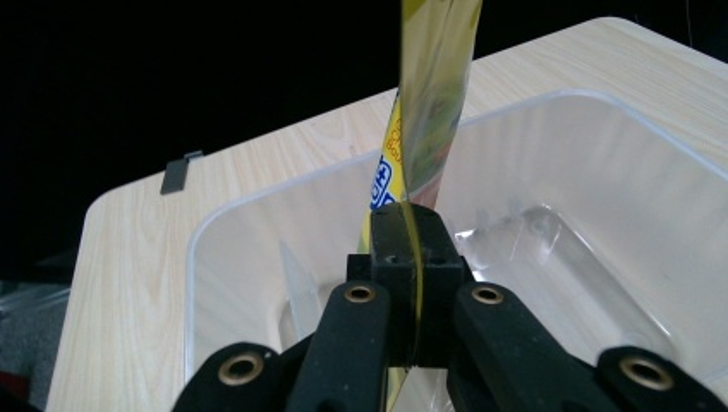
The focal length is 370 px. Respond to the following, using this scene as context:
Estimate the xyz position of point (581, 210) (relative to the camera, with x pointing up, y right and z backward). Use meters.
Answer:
(-0.003, 0.144, -0.247)

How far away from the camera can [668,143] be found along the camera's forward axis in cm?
17.7

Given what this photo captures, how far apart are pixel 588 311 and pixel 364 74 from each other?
644mm

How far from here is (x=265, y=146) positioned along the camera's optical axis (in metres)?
0.373

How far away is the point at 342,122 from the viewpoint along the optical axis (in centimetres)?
37.6

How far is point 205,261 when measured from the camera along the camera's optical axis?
183mm

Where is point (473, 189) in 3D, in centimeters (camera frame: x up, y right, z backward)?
(1.1, 7.2, -24.4)

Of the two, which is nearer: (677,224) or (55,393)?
(677,224)

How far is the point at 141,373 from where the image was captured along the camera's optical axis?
241 millimetres

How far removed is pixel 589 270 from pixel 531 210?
55 mm

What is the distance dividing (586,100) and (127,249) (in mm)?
354

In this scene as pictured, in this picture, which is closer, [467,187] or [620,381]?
[620,381]

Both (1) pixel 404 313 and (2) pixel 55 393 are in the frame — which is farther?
(2) pixel 55 393

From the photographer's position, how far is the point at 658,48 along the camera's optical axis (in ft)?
1.228

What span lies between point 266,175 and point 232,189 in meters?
0.033

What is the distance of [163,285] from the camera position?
28.3 cm

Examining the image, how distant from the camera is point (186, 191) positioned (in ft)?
1.147
